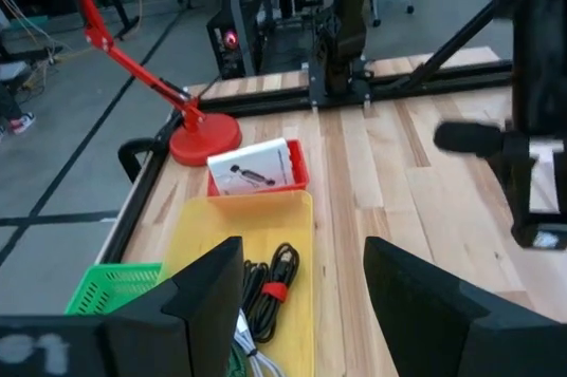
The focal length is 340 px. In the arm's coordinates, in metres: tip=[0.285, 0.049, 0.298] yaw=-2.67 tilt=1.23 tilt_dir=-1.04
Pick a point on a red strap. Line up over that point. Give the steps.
Red strap: at (274, 288)
Going straight down, the gripper lands: below the picture
Error right in the picture ≈ -0.057 m
Error up in the picture ≈ 0.174 m
Picture right, in the arm's axes = (cos(yaw), sin(yaw)) = (cos(-2.67), sin(-2.67)) = (-0.891, -0.454)
Picture up, in the arm's axes = (-sin(yaw), cos(yaw)) = (0.454, -0.891)
Move = error right × picture right + error up × picture up = -0.057 × (-0.891, -0.454) + 0.174 × (0.454, -0.891) = (0.130, -0.129) m
Goal = tip + move = (0.285, 0.049) + (0.130, -0.129) = (0.415, -0.080) m
Distance to move = √(0.130² + (-0.129)²) = 0.183 m
Lined up before the move (within 0.02 m)? 0.183 ≥ 0.02, so no
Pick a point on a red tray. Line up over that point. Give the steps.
Red tray: at (299, 170)
Going straight down, the gripper lands: below the picture
Error right in the picture ≈ -0.011 m
Error up in the picture ≈ 0.372 m
Picture right, in the arm's axes = (cos(yaw), sin(yaw)) = (cos(-2.67), sin(-2.67)) = (-0.891, -0.454)
Picture up, in the arm's axes = (-sin(yaw), cos(yaw)) = (0.454, -0.891)
Move = error right × picture right + error up × picture up = -0.011 × (-0.891, -0.454) + 0.372 × (0.454, -0.891) = (0.179, -0.326) m
Goal = tip + move = (0.285, 0.049) + (0.179, -0.326) = (0.464, -0.277) m
Distance to move = √(0.179² + (-0.326)²) = 0.372 m
Lined up before the move (within 0.02 m)? 0.372 ≥ 0.02, so no
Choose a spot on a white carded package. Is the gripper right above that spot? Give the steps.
White carded package: at (250, 169)
Going straight down, the gripper lands: below the picture
Error right in the picture ≈ -0.083 m
Error up in the picture ≈ 0.343 m
Picture right, in the arm's axes = (cos(yaw), sin(yaw)) = (cos(-2.67), sin(-2.67)) = (-0.891, -0.454)
Picture up, in the arm's axes = (-sin(yaw), cos(yaw)) = (0.454, -0.891)
Move = error right × picture right + error up × picture up = -0.083 × (-0.891, -0.454) + 0.343 × (0.454, -0.891) = (0.230, -0.268) m
Goal = tip + move = (0.285, 0.049) + (0.230, -0.268) = (0.515, -0.219) m
Distance to move = √(0.230² + (-0.268)²) = 0.353 m
Lined up (within 0.02 m)? 0.353 ≥ 0.02, so no
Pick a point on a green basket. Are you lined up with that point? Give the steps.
Green basket: at (114, 283)
Going straight down, the gripper lands: below the picture
Error right in the picture ≈ -0.277 m
Error up in the picture ≈ 0.207 m
Picture right, in the arm's axes = (cos(yaw), sin(yaw)) = (cos(-2.67), sin(-2.67)) = (-0.891, -0.454)
Picture up, in the arm's axes = (-sin(yaw), cos(yaw)) = (0.454, -0.891)
Move = error right × picture right + error up × picture up = -0.277 × (-0.891, -0.454) + 0.207 × (0.454, -0.891) = (0.341, -0.059) m
Goal = tip + move = (0.285, 0.049) + (0.341, -0.059) = (0.626, -0.010) m
Distance to move = √(0.341² + (-0.059)²) = 0.346 m
Lined up (within 0.02 m)? 0.346 ≥ 0.02, so no
